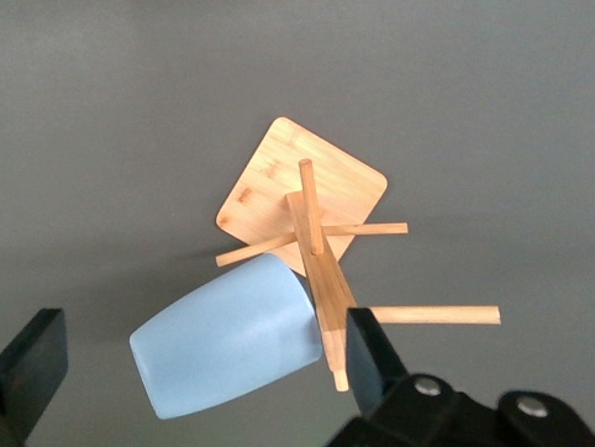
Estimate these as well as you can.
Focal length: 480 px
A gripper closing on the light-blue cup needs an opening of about 67 mm.
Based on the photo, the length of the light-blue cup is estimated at 108 mm.
